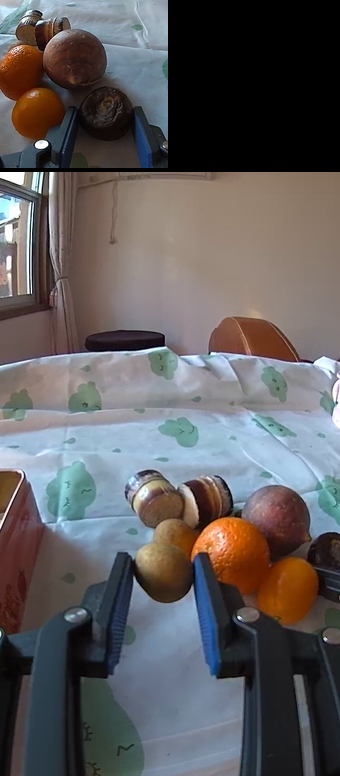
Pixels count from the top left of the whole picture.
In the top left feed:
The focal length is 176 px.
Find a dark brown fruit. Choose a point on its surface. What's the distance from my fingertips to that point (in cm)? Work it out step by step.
Where the fingertips would meet: at (104, 114), depth ≈ 12.9 cm
Dark brown fruit: at (106, 112), depth ≈ 10.8 cm
Ahead = object depth - fingertip depth = 10.8 - 12.9 = -2.1 cm
Right of the fingertips ≈ 0.1 cm
Down from the fingertips ≈ -0.7 cm
Straight-line distance = √(ahead² + right² + down²) = √((-2.1)² + 0.1² + (-0.7)²) = 2.2 cm
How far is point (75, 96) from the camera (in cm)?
14.1
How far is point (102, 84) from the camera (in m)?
0.147
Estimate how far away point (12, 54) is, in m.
0.125
